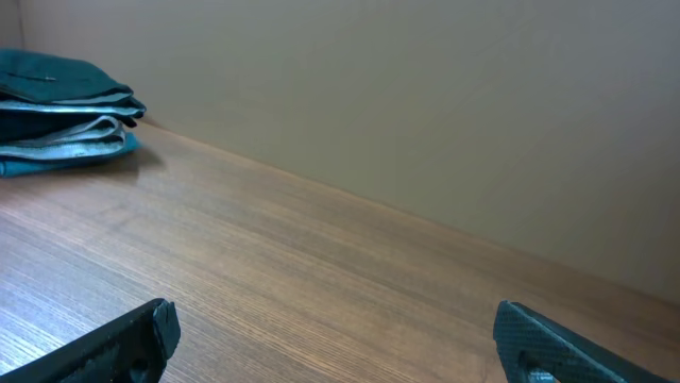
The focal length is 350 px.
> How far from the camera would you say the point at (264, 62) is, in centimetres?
~62.2cm
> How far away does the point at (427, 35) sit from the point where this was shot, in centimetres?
~51.8cm
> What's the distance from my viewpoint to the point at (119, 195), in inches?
~18.9in
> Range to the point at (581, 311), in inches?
~18.1in
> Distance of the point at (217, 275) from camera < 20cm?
no
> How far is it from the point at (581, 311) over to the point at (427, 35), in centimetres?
~44.4cm
